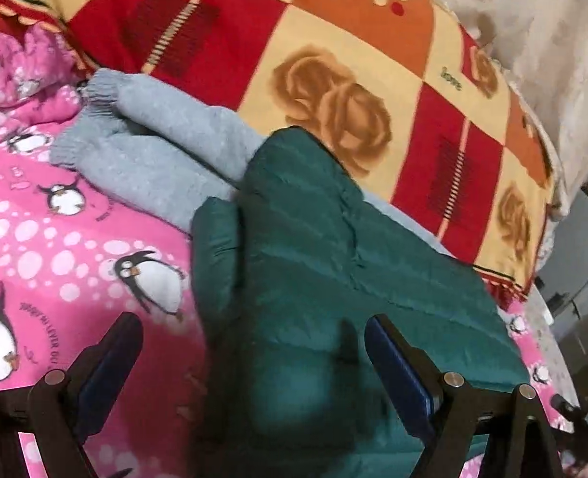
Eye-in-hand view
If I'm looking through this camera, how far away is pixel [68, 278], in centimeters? That's 13.9 cm.
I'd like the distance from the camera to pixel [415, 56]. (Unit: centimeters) Close to 42.7 cm.
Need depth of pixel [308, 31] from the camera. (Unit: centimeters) Depth: 37.5 cm.
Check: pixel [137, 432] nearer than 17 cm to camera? yes
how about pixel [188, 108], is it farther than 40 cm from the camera no
